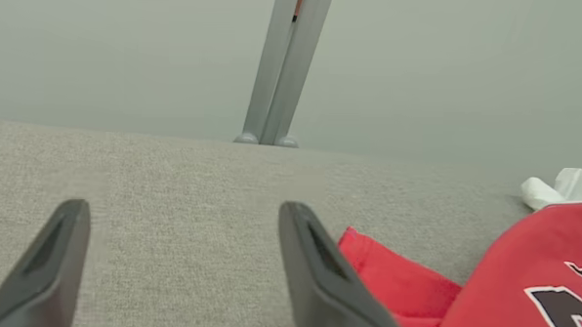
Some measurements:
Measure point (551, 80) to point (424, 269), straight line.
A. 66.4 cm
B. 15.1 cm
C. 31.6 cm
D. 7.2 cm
A.

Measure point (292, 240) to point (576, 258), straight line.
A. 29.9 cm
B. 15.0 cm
A.

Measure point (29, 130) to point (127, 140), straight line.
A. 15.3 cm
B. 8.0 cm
B.

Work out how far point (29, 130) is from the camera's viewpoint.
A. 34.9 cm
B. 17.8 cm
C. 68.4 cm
A.

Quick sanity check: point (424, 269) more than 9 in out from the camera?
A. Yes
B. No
A.

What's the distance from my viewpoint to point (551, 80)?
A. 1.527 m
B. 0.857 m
B.

